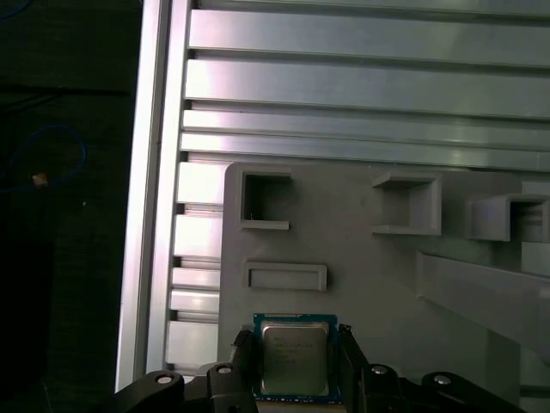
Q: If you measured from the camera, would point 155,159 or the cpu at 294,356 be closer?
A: The cpu at 294,356.
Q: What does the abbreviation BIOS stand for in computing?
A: Basic Input/Output System
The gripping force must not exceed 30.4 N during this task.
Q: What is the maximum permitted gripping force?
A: 30.4 N
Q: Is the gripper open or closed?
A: Closed on an object
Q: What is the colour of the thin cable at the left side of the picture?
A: The thin cable is blue.
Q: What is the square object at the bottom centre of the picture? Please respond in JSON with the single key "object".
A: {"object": "CPU"}
